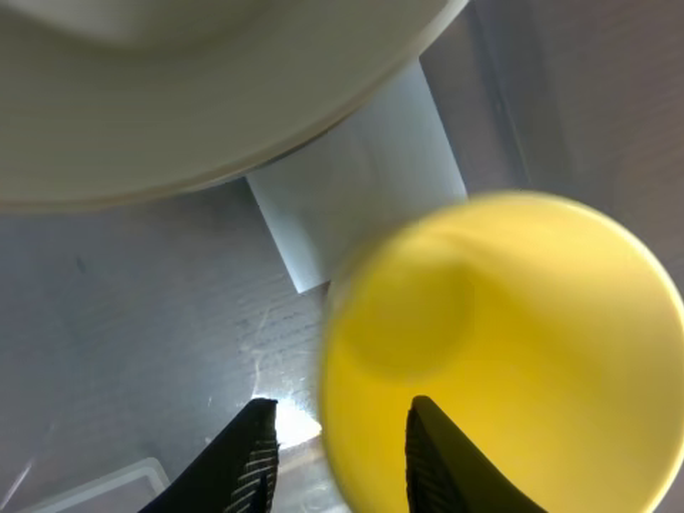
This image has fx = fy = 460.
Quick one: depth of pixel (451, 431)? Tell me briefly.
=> Along the camera's viewing axis, pixel (451, 431) is 7.6 centimeters out.
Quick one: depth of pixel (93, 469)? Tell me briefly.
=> Along the camera's viewing axis, pixel (93, 469) is 17.4 centimeters out.
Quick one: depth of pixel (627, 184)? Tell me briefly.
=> Along the camera's viewing axis, pixel (627, 184) is 18.1 centimeters out.
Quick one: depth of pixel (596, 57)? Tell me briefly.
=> Along the camera's viewing axis, pixel (596, 57) is 17.1 centimeters out.
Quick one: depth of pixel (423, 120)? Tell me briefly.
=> Along the camera's viewing axis, pixel (423, 120) is 16.6 centimeters out.
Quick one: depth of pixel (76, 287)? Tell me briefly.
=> Along the camera's viewing axis, pixel (76, 287) is 16.1 centimeters out.
